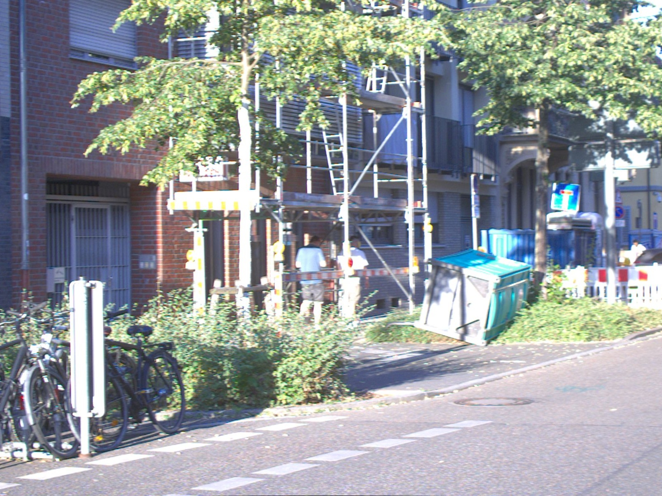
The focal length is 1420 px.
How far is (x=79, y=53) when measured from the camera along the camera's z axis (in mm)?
21214

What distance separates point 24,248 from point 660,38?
34.0 ft

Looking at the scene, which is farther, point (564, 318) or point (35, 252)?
point (564, 318)

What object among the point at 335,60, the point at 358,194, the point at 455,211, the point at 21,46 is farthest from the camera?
the point at 455,211

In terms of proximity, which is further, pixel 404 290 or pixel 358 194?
pixel 404 290

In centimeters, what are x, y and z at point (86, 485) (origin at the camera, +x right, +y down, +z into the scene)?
(-164, 158, 946)

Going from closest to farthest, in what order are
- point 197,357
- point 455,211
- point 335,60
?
point 197,357, point 335,60, point 455,211

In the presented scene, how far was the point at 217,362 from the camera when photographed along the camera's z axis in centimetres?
1334

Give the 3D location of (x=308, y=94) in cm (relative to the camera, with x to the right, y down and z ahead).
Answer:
(-23, -157, 1451)

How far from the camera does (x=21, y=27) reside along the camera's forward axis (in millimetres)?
20036

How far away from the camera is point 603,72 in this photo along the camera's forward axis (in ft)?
72.9

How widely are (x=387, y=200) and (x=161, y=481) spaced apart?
2264 centimetres

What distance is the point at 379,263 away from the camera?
26.5m

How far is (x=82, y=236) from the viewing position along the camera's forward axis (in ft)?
80.6

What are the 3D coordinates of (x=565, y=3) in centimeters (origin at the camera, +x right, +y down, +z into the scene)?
(372, -386, 2252)

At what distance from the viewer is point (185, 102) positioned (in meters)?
14.5

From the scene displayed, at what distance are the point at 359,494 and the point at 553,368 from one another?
9.81 meters

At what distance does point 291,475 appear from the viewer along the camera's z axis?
9.55 meters

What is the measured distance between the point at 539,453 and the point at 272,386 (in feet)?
12.5

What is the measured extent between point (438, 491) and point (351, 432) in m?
3.31

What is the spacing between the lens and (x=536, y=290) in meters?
23.6

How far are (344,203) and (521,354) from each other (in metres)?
5.53
